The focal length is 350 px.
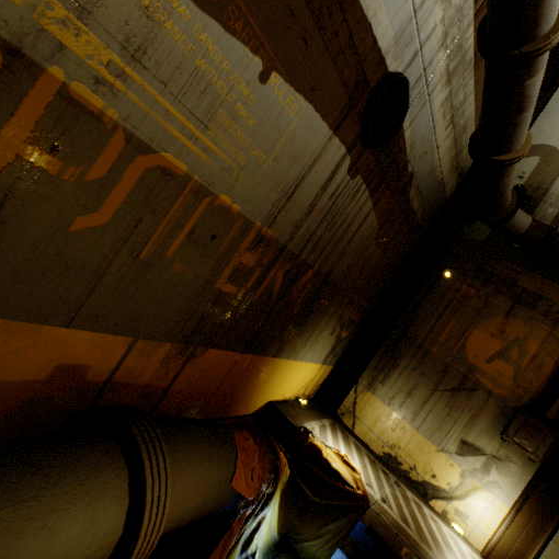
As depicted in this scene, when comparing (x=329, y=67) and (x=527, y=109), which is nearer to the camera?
(x=329, y=67)

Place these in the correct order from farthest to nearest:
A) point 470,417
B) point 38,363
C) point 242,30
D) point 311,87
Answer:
point 470,417
point 311,87
point 38,363
point 242,30

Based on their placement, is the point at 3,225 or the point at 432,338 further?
the point at 432,338

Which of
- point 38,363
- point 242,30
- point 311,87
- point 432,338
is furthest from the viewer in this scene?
point 432,338

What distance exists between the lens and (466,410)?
6275 millimetres

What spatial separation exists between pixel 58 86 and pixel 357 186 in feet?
11.0

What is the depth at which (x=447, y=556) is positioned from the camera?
4.94 meters

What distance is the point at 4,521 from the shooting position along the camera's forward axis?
5.19 ft

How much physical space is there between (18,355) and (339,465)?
4.46 metres

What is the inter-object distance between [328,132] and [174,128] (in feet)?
5.52

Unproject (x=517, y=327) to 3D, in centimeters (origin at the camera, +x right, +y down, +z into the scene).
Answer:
(415, 80, 620)

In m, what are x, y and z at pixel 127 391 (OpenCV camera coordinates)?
(-1.41, 1.03, 3.35)

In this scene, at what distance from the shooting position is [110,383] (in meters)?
3.13

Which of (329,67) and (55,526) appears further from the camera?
(329,67)

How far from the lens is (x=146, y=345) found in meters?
3.20

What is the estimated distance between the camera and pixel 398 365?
6.96 m

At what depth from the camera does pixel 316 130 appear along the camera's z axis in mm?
3247

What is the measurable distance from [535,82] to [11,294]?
4.65 m

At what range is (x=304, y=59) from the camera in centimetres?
270

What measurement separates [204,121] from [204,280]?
4.69 feet

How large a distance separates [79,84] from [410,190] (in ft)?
16.0

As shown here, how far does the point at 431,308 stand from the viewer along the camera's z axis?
22.7ft

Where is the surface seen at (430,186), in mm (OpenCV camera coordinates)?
(2631, -1634, 6015)
